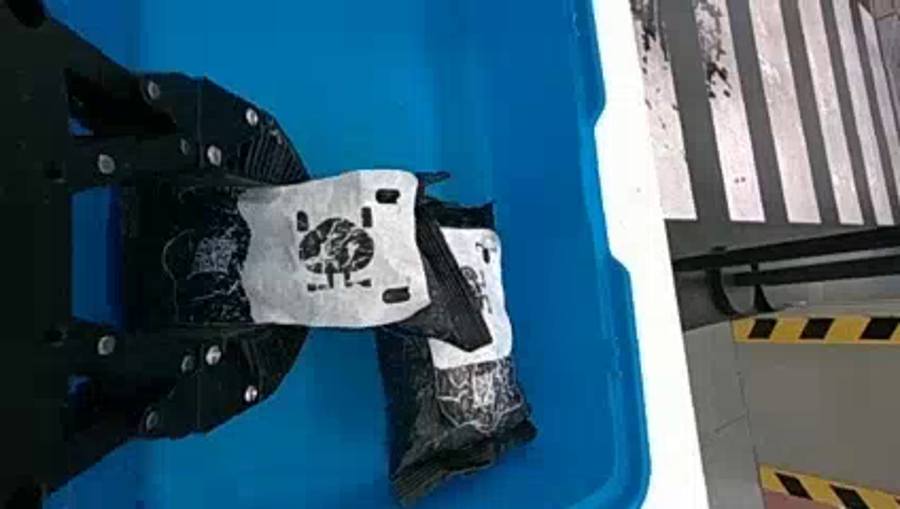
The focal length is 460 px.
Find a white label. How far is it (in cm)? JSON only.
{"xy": [361, 272], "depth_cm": 15.0}
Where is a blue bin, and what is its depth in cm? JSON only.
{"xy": [451, 85], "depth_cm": 28.0}
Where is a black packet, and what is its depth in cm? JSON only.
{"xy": [451, 433], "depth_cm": 20.7}
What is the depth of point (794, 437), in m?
1.834
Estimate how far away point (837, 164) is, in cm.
332.5
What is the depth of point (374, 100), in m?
0.251
